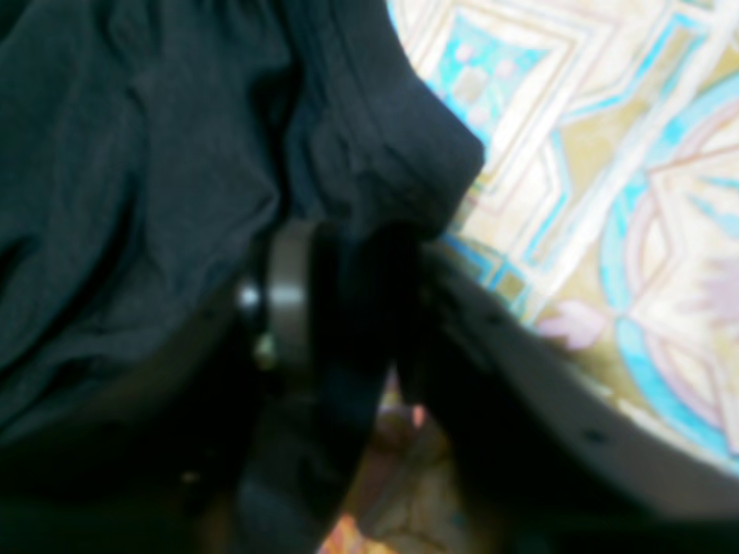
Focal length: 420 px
farther item, point column 346, row 153 vs point column 672, row 183: point column 346, row 153
3D dist point column 409, row 219 to point column 481, row 266: 0.9 in
point column 725, row 282 to point column 442, row 108 straight line: 2.9 in
point column 275, row 172 camera depth: 5.1 in
